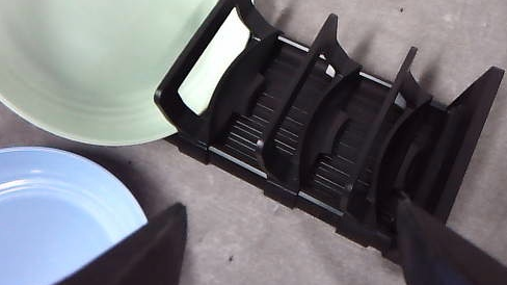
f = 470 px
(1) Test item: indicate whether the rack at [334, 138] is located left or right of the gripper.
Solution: right
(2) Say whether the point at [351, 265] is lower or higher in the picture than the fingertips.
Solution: lower
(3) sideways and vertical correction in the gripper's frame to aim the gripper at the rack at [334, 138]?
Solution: right 3.1 cm, down 6.9 cm
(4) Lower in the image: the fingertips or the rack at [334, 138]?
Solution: the fingertips
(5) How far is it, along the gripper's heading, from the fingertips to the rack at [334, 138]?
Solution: roughly 19.4 cm
